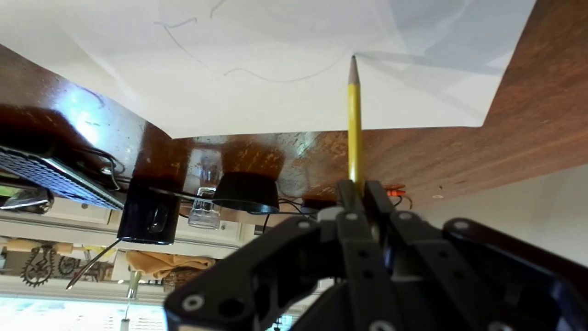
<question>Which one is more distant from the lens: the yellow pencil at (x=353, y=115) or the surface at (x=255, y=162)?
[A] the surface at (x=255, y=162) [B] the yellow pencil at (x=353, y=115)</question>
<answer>A</answer>
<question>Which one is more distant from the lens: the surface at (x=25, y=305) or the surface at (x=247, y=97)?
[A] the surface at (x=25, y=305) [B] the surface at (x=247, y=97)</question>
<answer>A</answer>
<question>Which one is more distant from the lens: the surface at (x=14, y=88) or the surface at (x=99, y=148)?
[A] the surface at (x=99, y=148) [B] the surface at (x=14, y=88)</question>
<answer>A</answer>
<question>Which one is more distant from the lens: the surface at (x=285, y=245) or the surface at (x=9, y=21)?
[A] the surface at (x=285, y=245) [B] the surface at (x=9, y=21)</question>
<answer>B</answer>
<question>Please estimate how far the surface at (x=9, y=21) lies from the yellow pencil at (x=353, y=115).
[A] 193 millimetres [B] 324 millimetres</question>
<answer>A</answer>
